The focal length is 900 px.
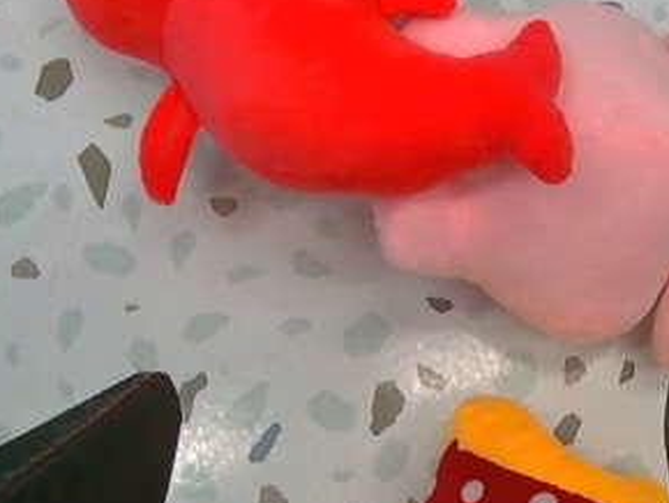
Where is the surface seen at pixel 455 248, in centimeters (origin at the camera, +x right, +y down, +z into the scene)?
(3.8, -0.1, 28.1)

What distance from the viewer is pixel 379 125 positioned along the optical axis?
25.4 cm

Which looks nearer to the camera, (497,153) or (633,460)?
(497,153)

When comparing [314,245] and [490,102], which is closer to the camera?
[490,102]

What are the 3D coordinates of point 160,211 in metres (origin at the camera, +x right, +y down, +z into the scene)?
(-0.067, -0.016, 0.364)

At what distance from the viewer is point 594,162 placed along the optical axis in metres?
0.264

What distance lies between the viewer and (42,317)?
1.173 feet

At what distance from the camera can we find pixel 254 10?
27.6cm

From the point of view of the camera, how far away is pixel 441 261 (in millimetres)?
285

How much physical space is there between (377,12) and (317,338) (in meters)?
0.127

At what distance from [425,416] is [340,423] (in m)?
0.032

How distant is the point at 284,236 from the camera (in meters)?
0.357

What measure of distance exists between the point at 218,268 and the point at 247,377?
4.4 centimetres

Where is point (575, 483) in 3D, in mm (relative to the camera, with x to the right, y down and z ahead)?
(71, 69, 260)

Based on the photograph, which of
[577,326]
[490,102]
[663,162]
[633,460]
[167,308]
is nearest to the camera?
[490,102]

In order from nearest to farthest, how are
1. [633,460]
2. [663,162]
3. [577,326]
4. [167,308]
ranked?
[663,162]
[577,326]
[633,460]
[167,308]

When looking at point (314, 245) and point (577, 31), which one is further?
point (314, 245)

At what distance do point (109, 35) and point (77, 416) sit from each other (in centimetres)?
23.3

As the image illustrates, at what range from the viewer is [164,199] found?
320 mm

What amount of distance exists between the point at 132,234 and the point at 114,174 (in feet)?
0.086

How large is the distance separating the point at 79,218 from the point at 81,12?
0.079 metres

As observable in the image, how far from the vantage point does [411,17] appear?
0.294 m

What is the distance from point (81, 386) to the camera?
349mm
